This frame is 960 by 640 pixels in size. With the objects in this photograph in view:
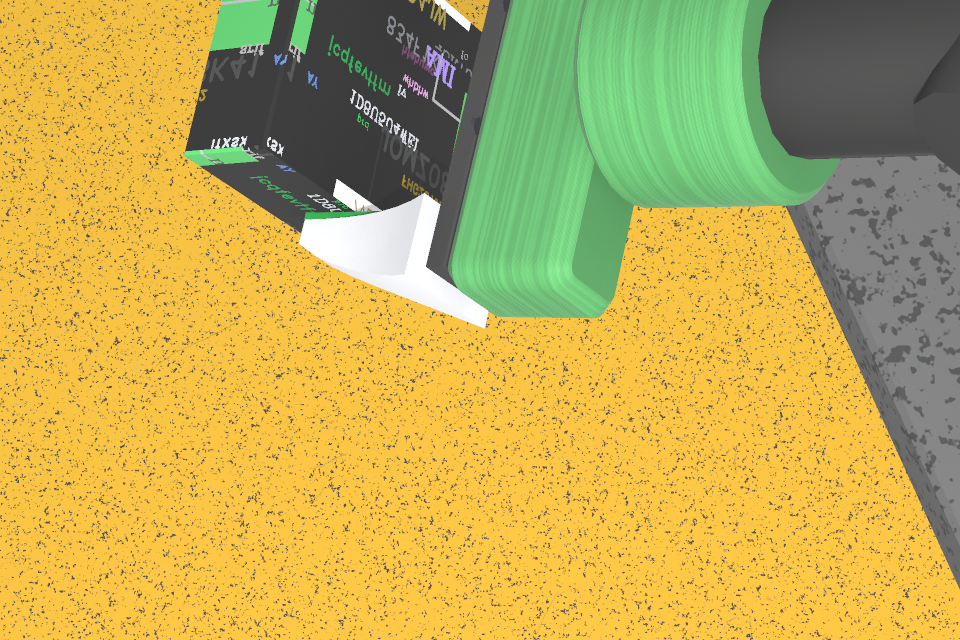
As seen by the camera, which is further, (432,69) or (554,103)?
(432,69)

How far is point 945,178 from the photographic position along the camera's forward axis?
712 millimetres

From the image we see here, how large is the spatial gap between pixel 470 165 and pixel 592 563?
808 millimetres

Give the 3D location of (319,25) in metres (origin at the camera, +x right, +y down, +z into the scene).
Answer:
(-0.041, -0.075, 0.601)

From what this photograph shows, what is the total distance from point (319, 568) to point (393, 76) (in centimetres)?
77.4

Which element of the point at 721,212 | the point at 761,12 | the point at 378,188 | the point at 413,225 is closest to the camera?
the point at 761,12

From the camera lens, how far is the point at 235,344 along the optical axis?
1402 mm

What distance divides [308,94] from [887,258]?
7.96 inches

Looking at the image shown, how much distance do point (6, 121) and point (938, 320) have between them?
0.858m

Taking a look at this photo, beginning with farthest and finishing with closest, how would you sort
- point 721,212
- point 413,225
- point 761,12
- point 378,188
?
point 721,212, point 378,188, point 413,225, point 761,12

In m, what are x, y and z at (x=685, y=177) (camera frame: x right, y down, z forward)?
(0.048, -0.033, 0.550)

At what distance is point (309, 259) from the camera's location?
4.639ft

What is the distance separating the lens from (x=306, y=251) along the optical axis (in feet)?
4.643

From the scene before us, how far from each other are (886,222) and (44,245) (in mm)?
806

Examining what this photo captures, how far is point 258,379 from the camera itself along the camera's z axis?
139.7 cm

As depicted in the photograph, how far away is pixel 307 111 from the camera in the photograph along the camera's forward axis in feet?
1.956

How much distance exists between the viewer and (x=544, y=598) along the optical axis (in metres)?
1.363

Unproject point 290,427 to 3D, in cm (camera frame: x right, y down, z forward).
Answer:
(-11.1, 6.3, 139.0)

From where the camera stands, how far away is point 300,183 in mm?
600

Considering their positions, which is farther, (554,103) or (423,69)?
(423,69)

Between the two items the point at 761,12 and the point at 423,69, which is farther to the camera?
the point at 423,69

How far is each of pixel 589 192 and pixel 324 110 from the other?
0.264 feet

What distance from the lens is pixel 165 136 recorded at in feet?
4.704
